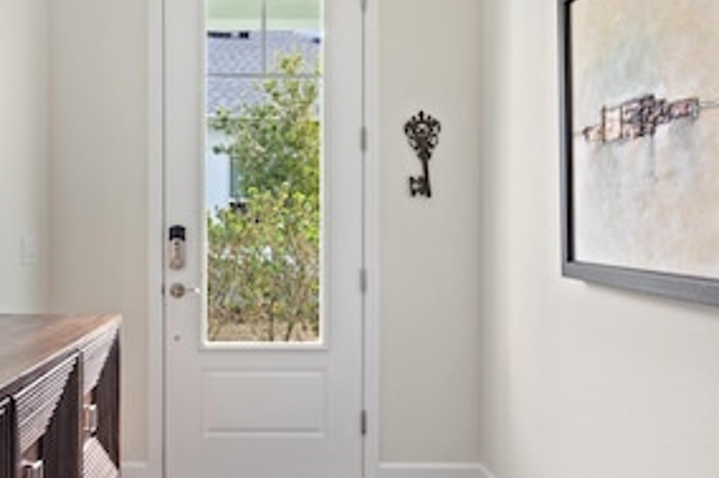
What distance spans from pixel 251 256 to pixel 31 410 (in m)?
1.90

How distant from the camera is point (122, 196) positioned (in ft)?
11.0

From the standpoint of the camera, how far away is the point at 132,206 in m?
3.37

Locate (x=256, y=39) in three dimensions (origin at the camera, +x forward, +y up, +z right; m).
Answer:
(3.43, 0.82, -0.43)

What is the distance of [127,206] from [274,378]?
93cm

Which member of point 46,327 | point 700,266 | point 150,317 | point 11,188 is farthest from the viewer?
point 150,317

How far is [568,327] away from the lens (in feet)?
8.52

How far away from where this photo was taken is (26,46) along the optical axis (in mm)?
3016

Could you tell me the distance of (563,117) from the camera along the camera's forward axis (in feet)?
8.26

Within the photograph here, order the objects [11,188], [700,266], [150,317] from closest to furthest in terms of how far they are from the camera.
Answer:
[700,266], [11,188], [150,317]

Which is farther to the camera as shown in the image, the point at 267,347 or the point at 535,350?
the point at 267,347

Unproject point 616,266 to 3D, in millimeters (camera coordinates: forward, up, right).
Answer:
(2181, -67, 625)

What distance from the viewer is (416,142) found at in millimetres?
3461

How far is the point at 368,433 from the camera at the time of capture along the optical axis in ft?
11.5

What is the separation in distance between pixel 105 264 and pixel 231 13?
1.15 m

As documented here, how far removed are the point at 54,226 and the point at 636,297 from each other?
7.41 ft

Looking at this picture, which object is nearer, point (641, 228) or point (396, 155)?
point (641, 228)

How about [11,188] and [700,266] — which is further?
[11,188]

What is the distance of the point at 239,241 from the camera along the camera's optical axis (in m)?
3.45

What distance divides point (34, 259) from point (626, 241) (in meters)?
2.13

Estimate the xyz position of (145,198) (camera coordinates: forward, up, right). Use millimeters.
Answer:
(3370, 166, -881)

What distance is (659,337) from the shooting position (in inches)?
79.1

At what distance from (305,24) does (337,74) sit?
0.25 meters
